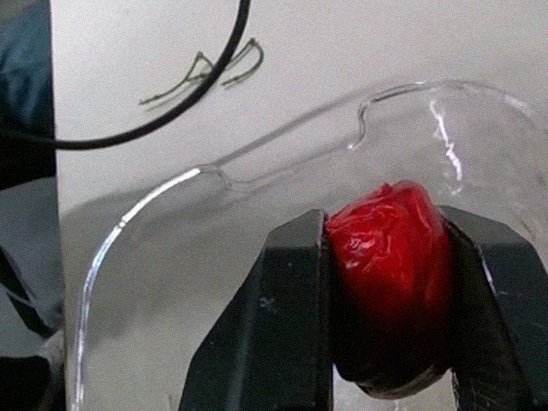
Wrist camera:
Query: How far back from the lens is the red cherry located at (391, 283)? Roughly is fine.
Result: 8 cm
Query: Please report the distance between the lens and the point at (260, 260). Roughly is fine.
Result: 8 cm
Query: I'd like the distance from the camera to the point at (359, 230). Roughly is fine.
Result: 8 cm
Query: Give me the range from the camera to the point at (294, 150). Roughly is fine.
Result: 31 cm
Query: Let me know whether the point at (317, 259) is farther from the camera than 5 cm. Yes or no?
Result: yes
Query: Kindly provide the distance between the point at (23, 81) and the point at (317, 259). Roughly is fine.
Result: 86 cm
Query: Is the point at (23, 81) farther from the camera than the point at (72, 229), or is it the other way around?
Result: the point at (23, 81)
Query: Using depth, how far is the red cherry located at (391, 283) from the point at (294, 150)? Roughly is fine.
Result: 23 cm
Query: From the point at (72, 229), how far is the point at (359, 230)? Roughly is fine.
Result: 27 cm
